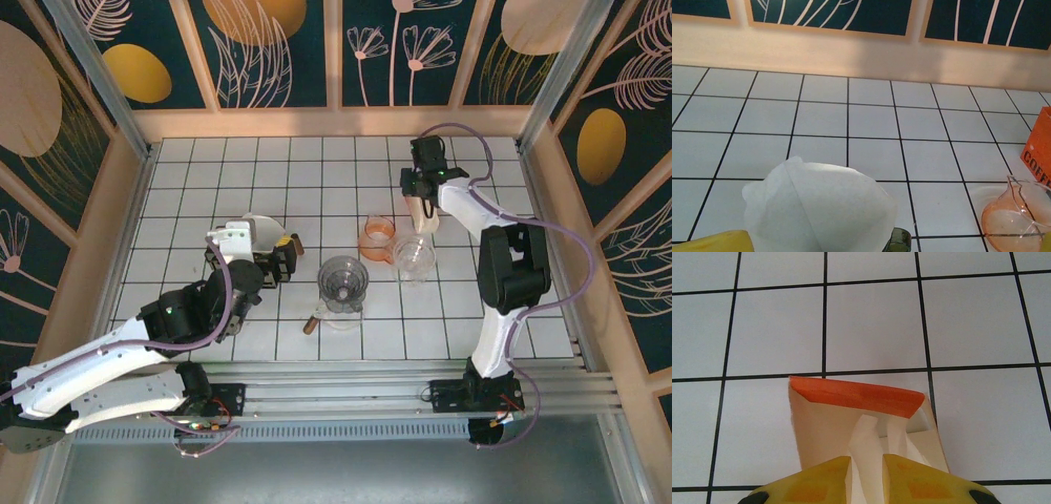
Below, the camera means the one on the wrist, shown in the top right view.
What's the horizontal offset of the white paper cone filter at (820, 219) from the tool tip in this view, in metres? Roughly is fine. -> Estimate: 0.07 m to the left.
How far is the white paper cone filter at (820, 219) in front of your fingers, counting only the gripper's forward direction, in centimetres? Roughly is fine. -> About 13 cm.
